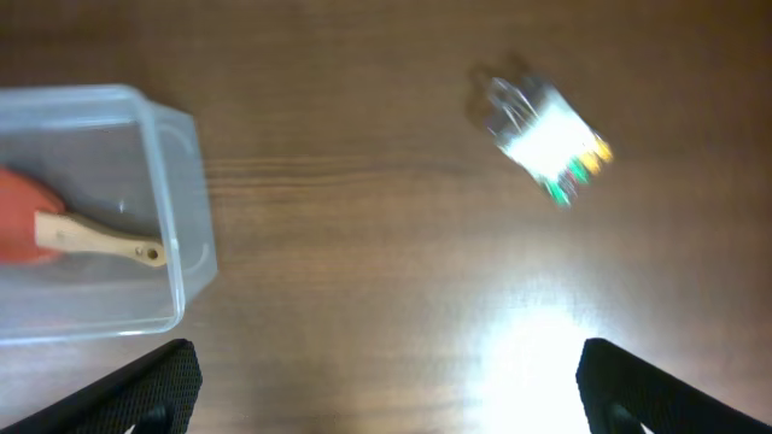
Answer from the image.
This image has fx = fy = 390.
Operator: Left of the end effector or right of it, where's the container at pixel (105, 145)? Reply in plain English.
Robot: The answer is left.
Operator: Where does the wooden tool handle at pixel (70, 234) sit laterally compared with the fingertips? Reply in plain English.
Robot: 30.5 cm left or so.
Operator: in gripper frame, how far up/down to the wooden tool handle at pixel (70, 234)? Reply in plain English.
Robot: It's 10.2 cm down in the gripper's frame.
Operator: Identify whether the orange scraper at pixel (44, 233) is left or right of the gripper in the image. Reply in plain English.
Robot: Left, no doubt.
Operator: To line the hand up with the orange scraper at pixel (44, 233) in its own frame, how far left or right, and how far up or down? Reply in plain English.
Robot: Shift 33.2 cm left and 10.1 cm down.
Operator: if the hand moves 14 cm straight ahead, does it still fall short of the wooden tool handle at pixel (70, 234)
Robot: Yep.
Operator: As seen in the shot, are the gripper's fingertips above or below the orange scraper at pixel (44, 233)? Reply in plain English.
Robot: The gripper's fingertips appear below the orange scraper at pixel (44, 233) in the shot.
